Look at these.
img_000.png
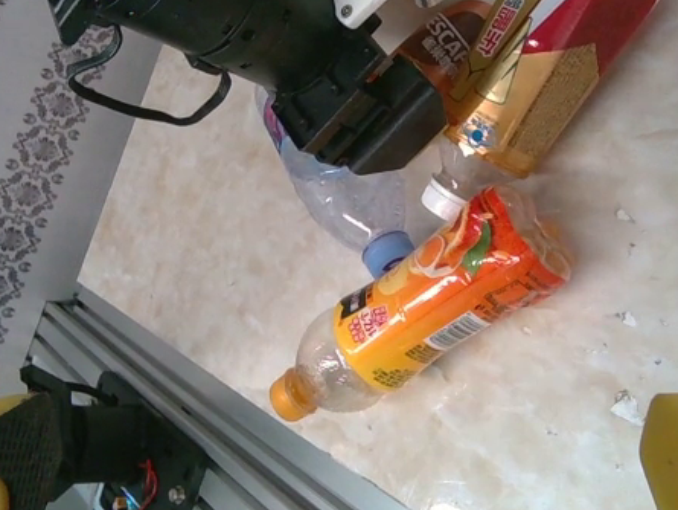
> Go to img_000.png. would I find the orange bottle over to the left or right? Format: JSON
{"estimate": "right"}
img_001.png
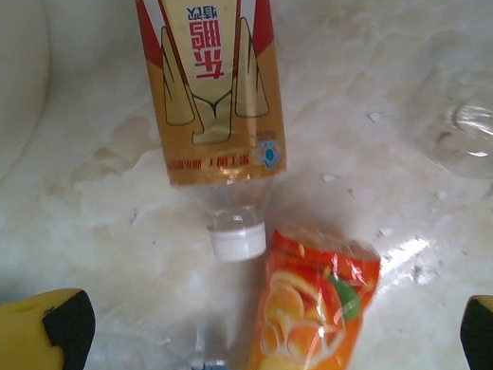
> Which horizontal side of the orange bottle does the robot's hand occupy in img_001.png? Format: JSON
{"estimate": "left"}
